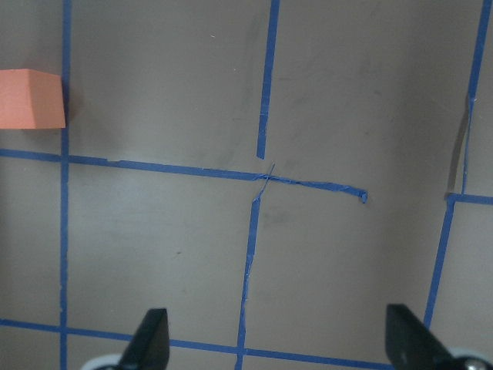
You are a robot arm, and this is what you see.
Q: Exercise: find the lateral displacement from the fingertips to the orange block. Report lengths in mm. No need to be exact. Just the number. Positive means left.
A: 246
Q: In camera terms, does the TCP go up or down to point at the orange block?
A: up
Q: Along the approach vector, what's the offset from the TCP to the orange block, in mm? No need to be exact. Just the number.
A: 234
